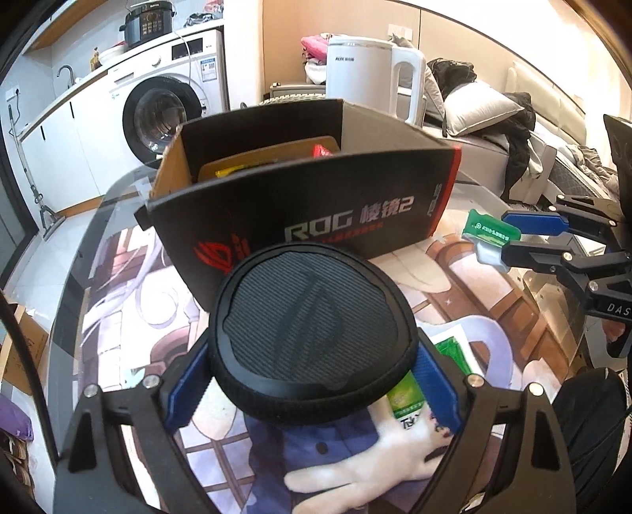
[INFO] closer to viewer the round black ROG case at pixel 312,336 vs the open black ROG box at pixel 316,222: round black ROG case
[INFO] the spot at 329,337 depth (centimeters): 9.7
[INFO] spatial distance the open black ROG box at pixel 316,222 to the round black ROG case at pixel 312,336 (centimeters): 8.4
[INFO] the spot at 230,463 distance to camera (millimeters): 105
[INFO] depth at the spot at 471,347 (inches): 6.2
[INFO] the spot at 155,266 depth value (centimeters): 21.6
